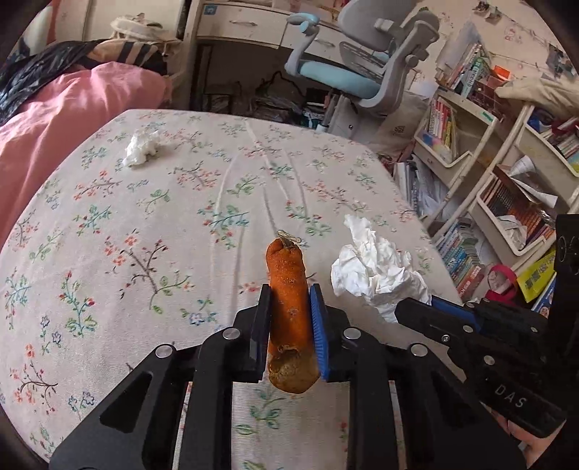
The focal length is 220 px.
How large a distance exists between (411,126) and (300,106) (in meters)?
0.83

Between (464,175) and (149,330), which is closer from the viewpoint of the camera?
(149,330)

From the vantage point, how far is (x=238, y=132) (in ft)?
1.02

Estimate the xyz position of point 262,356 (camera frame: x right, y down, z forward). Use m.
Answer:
(-0.009, 0.044, 0.073)

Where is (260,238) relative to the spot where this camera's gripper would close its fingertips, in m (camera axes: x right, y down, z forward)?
(-0.023, -0.032, 0.055)

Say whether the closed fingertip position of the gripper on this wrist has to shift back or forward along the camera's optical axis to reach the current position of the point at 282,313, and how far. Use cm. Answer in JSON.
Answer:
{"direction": "back", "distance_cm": 2.6}

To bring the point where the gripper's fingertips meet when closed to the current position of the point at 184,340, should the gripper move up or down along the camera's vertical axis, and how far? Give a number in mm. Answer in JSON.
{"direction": "down", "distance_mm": 29}

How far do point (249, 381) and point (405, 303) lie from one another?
10.0 centimetres

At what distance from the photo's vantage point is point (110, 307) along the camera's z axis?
0.11 metres

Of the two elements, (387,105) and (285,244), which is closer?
(285,244)

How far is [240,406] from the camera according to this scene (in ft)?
0.31

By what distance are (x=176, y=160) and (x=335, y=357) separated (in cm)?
25.1

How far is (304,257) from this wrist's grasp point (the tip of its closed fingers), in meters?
0.06

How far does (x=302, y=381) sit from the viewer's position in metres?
0.09

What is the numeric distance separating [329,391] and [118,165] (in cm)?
29.7

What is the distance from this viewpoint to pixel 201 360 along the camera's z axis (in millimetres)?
62

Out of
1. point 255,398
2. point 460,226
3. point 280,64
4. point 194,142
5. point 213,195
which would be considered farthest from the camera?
point 280,64

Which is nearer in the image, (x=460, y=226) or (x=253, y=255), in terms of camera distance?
(x=253, y=255)

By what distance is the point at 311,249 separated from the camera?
0.19 meters

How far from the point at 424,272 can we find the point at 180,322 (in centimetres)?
23.5

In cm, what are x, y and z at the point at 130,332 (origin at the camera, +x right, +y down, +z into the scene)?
(-9.7, 6.0, 10.3)

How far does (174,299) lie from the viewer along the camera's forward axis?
129 mm

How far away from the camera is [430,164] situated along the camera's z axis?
2.420 feet

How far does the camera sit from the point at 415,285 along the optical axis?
0.12 m

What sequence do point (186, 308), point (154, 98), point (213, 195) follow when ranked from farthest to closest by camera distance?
1. point (154, 98)
2. point (213, 195)
3. point (186, 308)

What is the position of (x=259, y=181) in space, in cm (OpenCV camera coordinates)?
(-3.1, -5.9, 23.9)

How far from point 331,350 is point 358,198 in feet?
0.75
